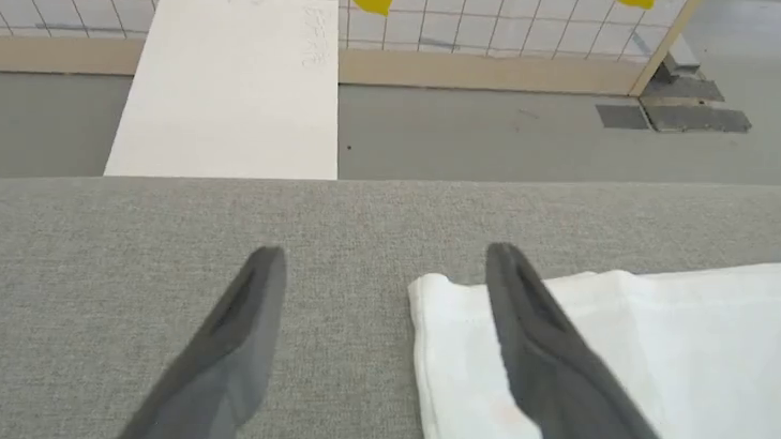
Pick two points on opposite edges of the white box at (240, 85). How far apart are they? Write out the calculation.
Real span ≈ 22.4 cm
Endpoints: (132, 83), (337, 87)
Span in the image = √((337 − 132)² + (87 − 83)²) = 205 px
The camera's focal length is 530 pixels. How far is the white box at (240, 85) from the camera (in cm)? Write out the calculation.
Distance from the camera = focal length × real span ÷ span in the image = 530 × 22.4 ÷ 205 = 57.9 cm
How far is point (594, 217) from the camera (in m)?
0.257
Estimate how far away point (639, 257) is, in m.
0.240
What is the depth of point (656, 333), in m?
0.207
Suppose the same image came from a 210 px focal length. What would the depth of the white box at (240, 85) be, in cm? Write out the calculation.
Distance from the camera = focal length × real span ÷ span in the image = 210 × 22.4 ÷ 205 = 22.9 cm
